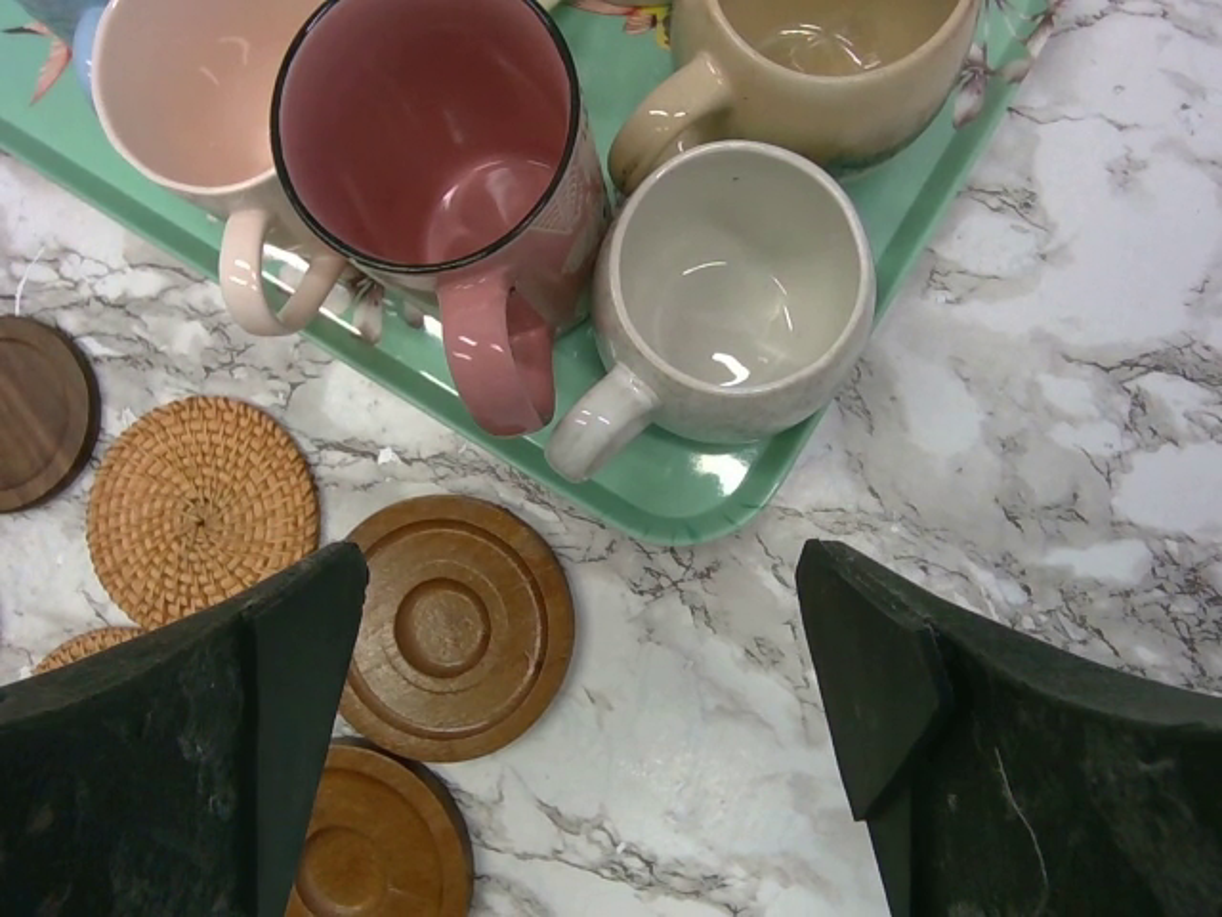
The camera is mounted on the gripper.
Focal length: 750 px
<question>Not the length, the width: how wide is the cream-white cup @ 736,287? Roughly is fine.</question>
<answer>Something like 0.08 m.</answer>
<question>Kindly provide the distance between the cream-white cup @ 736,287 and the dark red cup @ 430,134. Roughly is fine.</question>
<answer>They're about 0.13 m apart.</answer>
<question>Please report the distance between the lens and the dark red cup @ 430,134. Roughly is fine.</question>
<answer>It's about 0.27 m away.</answer>
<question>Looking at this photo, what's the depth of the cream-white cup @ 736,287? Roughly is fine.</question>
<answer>The cream-white cup @ 736,287 sits about 0.30 m away.</answer>
